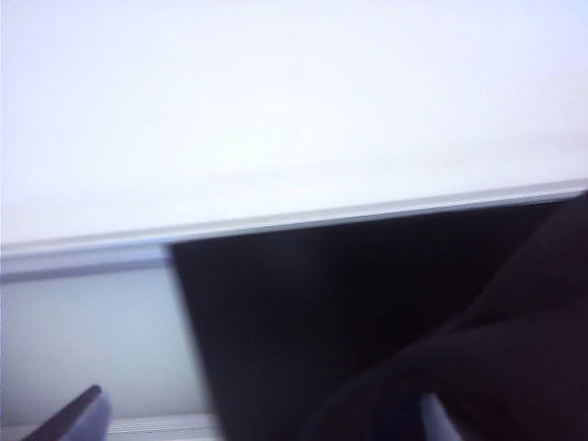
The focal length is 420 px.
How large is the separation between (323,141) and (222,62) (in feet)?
0.56

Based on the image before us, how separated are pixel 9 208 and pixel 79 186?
10.5 cm

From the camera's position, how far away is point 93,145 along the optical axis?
0.57 m

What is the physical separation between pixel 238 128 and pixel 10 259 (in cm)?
35.1

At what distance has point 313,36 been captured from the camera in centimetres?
55.3

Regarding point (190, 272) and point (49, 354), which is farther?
point (49, 354)

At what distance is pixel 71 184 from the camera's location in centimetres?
58.0

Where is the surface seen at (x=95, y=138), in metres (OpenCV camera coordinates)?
(-0.282, -0.114, 0.572)

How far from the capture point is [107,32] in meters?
0.55

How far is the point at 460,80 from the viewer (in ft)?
1.84

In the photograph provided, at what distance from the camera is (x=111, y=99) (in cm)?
56.5

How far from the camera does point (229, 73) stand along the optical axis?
56.0 centimetres

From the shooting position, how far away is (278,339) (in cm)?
49.8

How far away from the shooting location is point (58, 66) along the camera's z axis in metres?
0.56

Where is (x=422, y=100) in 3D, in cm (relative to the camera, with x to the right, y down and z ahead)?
(16.2, -16.3, 56.4)

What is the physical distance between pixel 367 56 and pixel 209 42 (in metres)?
0.21

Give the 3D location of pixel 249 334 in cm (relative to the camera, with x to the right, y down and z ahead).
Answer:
(-6.3, 13.5, 49.8)

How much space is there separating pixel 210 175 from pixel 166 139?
0.08 m

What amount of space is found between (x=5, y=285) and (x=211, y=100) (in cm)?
40.0
